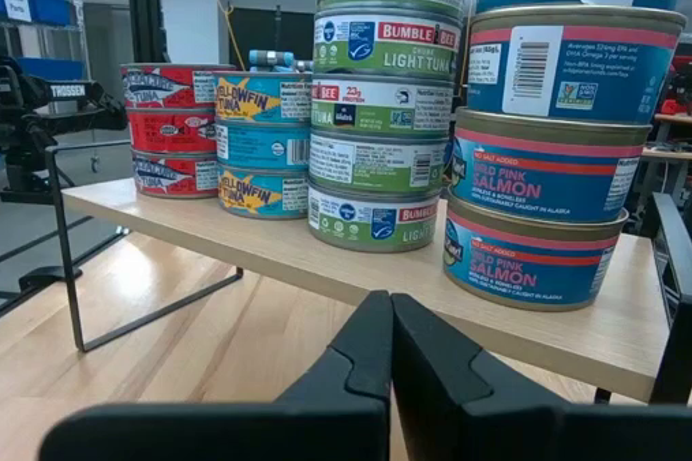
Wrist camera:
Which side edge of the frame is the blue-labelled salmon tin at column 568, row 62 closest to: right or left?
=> right
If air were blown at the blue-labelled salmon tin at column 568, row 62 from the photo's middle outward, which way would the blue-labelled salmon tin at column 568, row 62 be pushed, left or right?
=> right
